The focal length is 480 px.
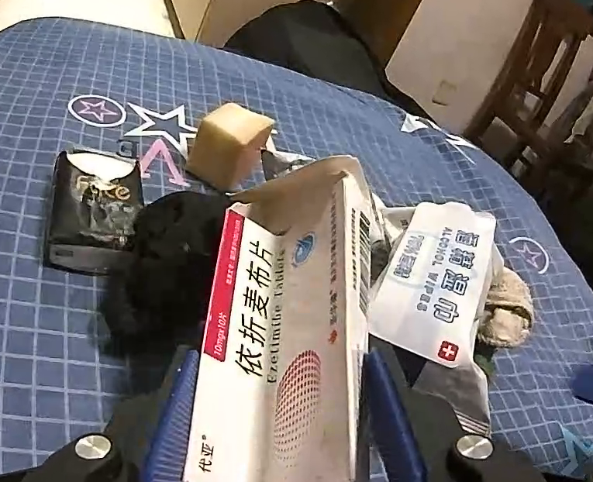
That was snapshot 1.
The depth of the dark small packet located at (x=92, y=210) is 0.216 meters.
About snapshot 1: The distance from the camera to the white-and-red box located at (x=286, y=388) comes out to 0.138 meters.
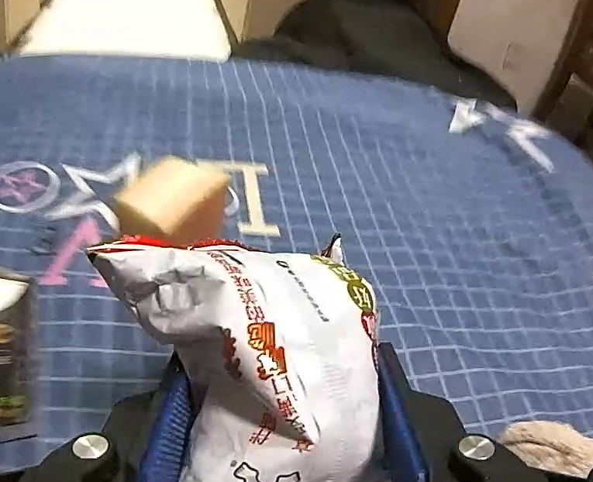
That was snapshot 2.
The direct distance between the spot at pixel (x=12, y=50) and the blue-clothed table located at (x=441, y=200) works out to 1.827 meters.
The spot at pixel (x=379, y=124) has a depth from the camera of 0.361 meters.
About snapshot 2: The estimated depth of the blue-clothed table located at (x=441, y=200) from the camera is 0.306 meters.
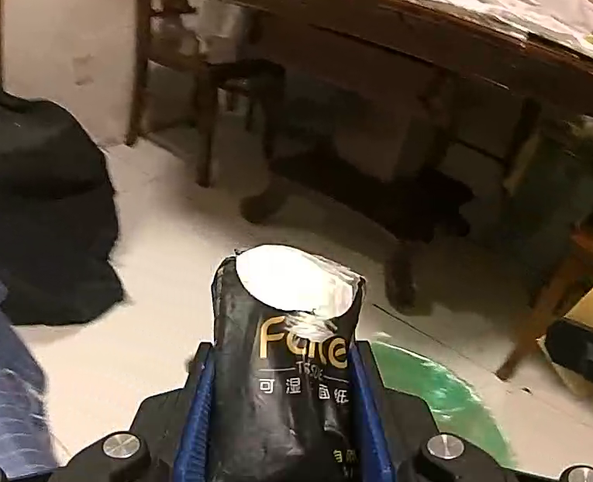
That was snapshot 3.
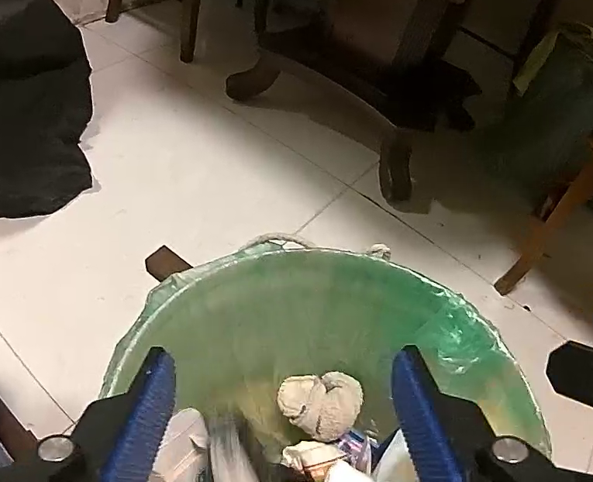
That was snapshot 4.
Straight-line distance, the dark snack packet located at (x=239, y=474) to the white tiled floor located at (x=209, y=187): 0.855 meters.
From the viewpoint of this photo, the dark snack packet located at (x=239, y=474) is 0.220 meters away.
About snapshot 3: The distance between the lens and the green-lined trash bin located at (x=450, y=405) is 0.369 meters.
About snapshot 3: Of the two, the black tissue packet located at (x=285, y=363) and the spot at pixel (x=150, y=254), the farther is the spot at pixel (x=150, y=254).
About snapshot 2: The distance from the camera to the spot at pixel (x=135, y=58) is 0.373 meters.
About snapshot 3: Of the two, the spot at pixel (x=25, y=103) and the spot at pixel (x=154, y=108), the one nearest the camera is the spot at pixel (x=25, y=103).
